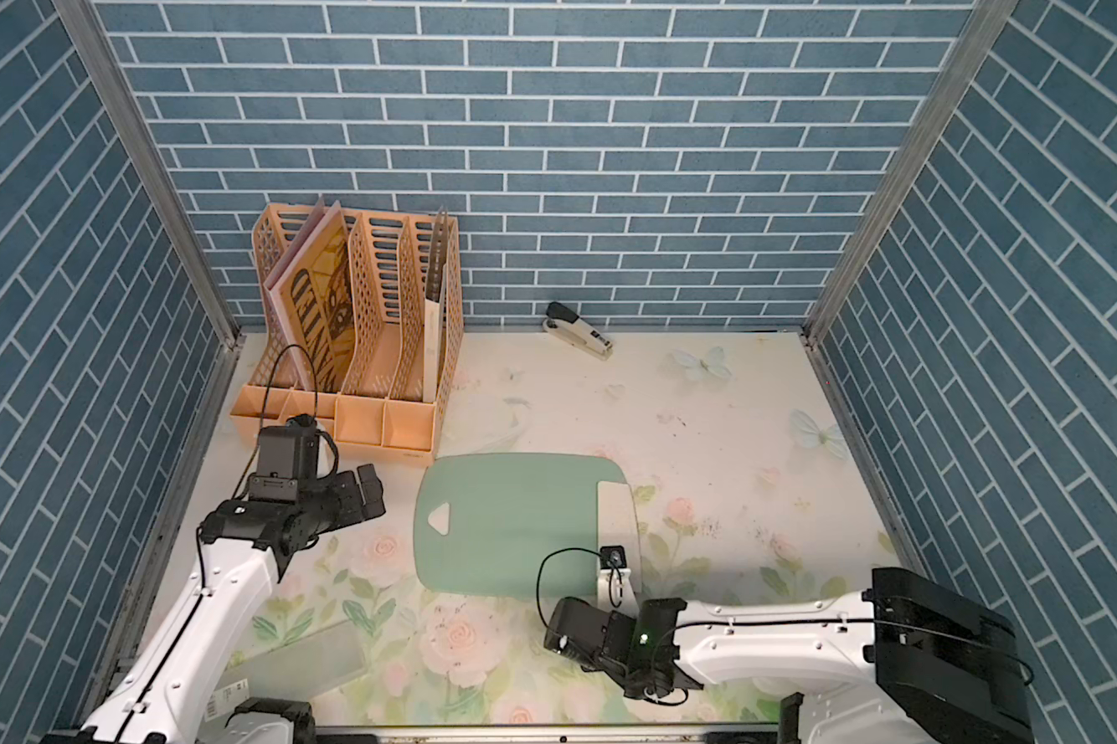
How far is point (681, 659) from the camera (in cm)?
56.7
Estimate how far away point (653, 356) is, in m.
1.203
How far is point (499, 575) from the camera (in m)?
0.916
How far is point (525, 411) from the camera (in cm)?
111.5
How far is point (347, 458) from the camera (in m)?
1.039
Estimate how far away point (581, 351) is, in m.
1.206
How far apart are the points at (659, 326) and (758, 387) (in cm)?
23.5
